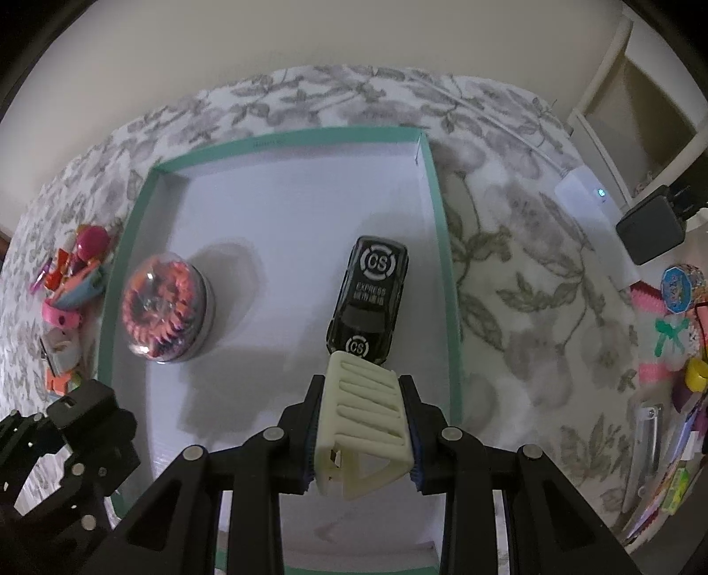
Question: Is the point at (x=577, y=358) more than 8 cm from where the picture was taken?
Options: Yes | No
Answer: Yes

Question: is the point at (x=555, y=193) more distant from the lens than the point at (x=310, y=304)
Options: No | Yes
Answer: Yes

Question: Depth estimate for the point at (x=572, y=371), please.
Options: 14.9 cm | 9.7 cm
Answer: 14.9 cm

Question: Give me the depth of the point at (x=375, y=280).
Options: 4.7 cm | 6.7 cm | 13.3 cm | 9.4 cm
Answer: 13.3 cm

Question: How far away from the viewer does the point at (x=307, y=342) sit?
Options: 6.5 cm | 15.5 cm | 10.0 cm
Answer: 15.5 cm

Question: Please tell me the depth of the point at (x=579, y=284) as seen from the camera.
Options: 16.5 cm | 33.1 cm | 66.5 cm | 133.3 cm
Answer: 16.5 cm

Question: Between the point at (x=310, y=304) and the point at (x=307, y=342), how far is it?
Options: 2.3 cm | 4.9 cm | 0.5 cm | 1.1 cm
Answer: 2.3 cm

